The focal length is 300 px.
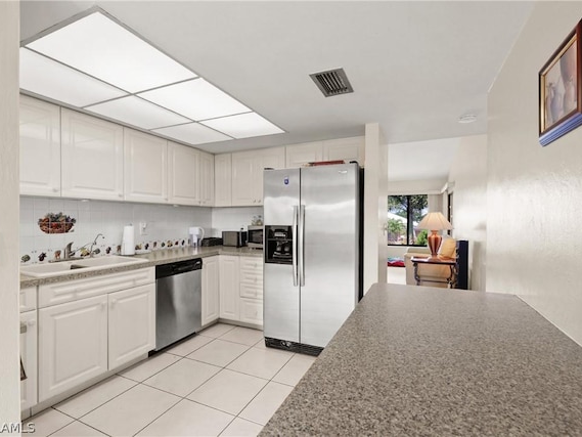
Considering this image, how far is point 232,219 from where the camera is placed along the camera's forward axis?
14.0ft

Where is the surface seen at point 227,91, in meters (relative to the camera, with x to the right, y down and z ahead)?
(-0.45, -0.91, 2.17)

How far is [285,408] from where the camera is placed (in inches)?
21.6

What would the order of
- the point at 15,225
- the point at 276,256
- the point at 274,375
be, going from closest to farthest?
the point at 15,225 < the point at 274,375 < the point at 276,256

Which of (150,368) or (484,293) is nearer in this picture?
(484,293)

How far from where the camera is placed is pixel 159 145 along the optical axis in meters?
3.24

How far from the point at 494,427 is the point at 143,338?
9.06 ft

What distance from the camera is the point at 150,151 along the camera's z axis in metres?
3.14

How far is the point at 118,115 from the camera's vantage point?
258 cm

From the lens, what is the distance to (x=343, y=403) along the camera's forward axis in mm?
568

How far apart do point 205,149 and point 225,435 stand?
310 centimetres

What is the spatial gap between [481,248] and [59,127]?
4484mm

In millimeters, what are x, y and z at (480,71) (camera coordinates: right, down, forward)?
(1171, -912, 1878)

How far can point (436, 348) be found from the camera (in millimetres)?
819

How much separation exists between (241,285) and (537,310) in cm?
281

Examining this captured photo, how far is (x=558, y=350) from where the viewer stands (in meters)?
0.82

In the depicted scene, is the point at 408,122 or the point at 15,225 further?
the point at 408,122

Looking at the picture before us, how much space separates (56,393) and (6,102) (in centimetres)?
191

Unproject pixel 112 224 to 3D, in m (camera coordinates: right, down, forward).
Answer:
(-1.81, 0.06, 3.05)

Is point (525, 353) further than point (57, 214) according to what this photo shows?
No

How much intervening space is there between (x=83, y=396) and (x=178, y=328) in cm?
94

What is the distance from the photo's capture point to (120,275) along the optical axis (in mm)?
2429

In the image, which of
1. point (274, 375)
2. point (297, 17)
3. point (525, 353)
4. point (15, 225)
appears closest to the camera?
point (525, 353)
